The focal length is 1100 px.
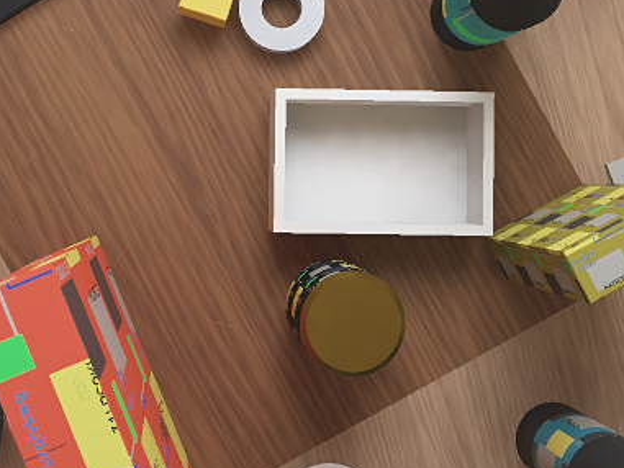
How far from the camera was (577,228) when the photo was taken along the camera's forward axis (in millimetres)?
763

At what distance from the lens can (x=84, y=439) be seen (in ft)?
1.844

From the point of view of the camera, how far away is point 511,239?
32.80 inches

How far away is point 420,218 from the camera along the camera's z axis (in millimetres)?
887

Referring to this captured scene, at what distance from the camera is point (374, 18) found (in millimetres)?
878
